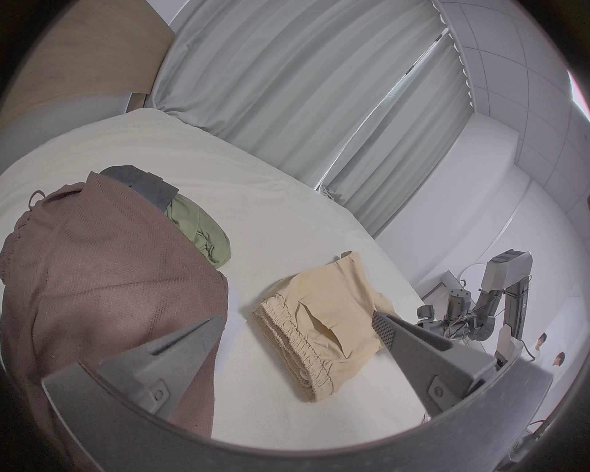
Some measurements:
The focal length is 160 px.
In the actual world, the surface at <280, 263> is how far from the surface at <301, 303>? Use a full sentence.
A string stretched from the surface at <280, 263> to the surface at <301, 303> would measure 0.110 m.
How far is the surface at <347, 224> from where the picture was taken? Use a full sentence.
Relative to the camera, the surface at <347, 224> sits at a depth of 1.081 m.
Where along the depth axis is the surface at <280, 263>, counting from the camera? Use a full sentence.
In camera coordinates, the surface at <280, 263> has a depth of 0.342 m.
